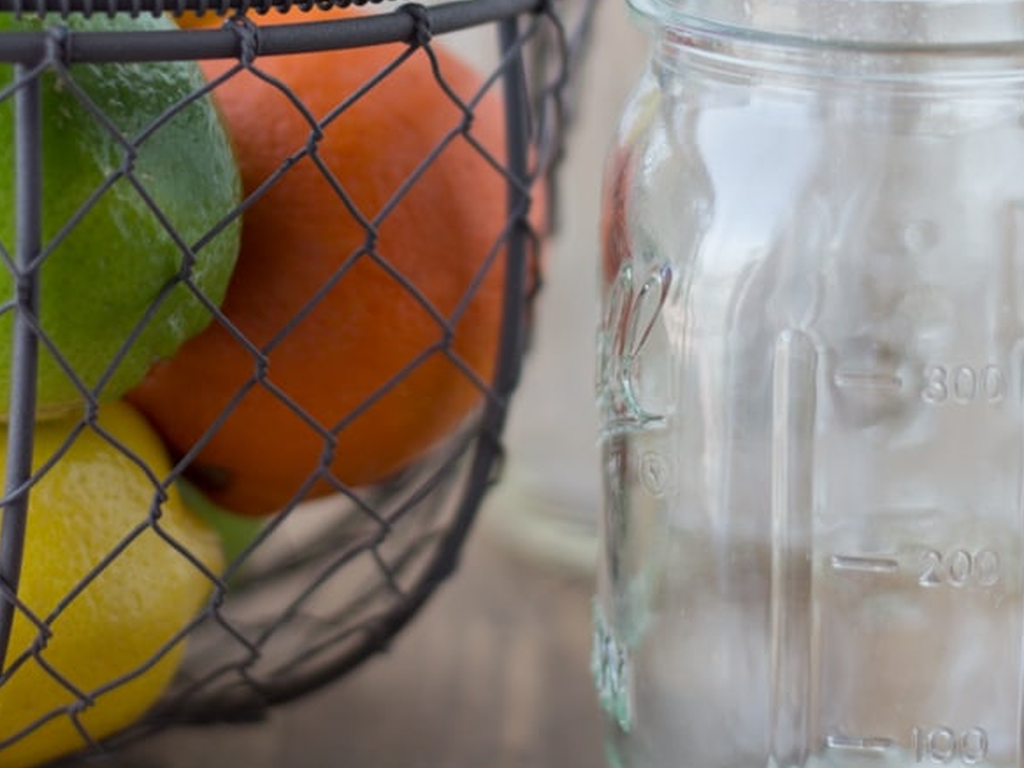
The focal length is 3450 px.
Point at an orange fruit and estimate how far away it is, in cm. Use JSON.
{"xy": [331, 299], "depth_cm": 49.2}
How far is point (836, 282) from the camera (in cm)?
49.3
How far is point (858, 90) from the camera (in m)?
0.48
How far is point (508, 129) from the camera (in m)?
0.51
